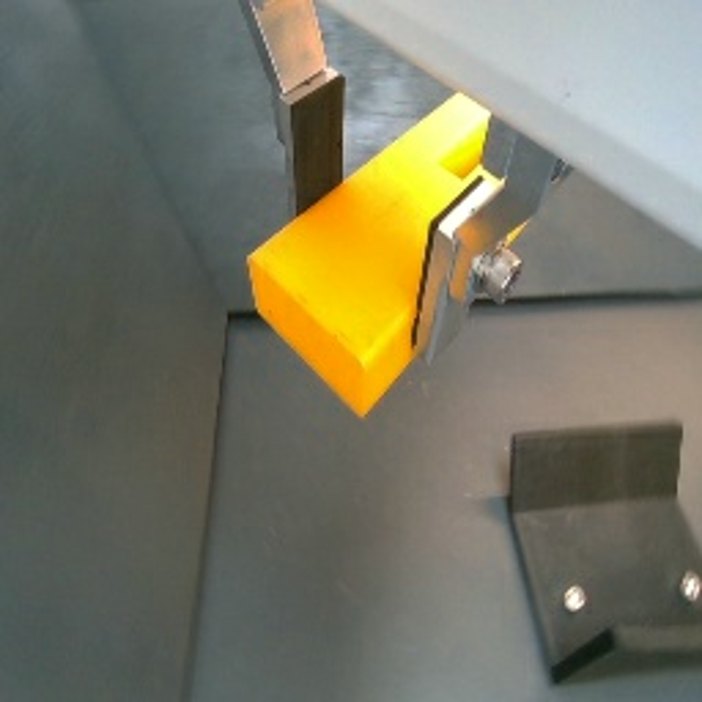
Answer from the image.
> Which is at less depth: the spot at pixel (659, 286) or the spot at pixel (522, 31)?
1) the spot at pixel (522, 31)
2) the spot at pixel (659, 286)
1)
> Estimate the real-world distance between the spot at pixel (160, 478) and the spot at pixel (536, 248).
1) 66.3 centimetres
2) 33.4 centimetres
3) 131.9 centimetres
2)
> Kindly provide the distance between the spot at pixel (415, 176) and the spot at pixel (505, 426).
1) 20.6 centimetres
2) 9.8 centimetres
1)
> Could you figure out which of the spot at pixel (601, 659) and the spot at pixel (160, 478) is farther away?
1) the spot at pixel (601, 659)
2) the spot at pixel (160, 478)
2)
